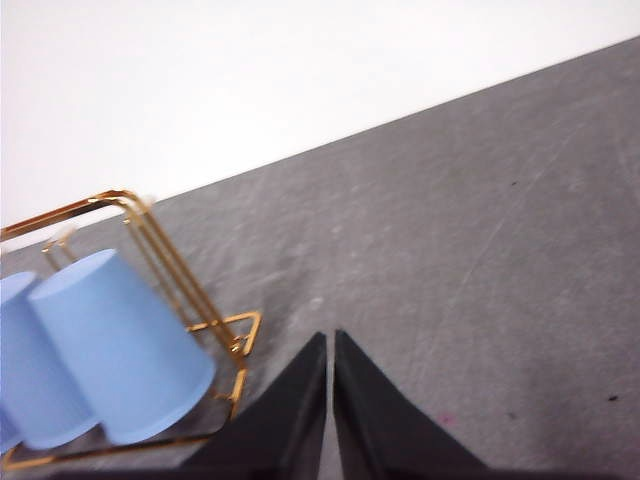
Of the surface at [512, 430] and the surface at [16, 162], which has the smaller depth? surface at [512, 430]
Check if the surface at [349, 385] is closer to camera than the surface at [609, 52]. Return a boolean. True
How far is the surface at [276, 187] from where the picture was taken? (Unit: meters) 0.656
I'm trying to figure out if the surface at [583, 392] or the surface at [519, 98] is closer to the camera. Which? surface at [583, 392]
